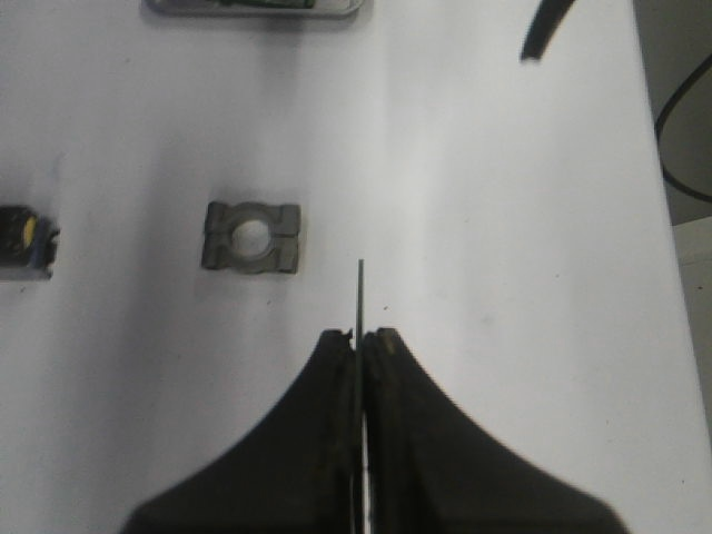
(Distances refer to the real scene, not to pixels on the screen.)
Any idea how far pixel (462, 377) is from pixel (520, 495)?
Roughly 0.238 m in a straight line.
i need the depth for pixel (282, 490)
About 0.061 m.
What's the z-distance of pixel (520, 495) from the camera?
Roughly 0.060 m from the viewpoint.
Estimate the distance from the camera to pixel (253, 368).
It's 0.293 m away.
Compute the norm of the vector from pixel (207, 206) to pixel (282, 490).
About 0.278 m, straight-line.
